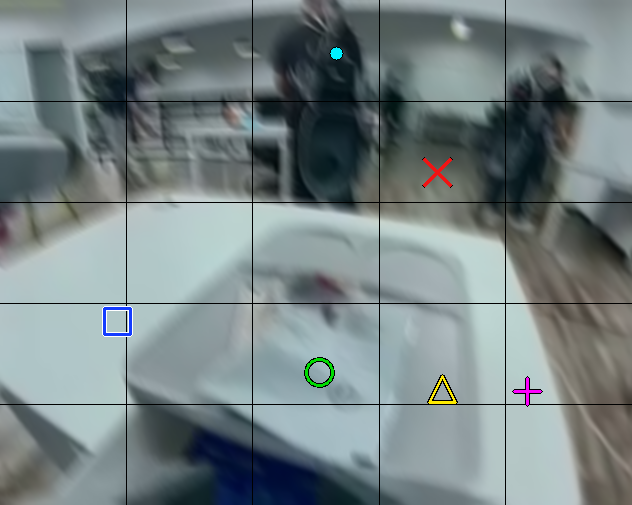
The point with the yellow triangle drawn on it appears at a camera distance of 17.0 cm.
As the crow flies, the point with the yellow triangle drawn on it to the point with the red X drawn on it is 512.7 cm.
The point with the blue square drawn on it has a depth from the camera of 32.6 cm.
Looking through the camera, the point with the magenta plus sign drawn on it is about 27.5 cm away.
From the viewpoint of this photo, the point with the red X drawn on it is 483.2 cm away.
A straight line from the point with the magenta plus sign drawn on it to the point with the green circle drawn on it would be 24.1 cm long.
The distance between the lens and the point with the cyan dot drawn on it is 148.0 cm.
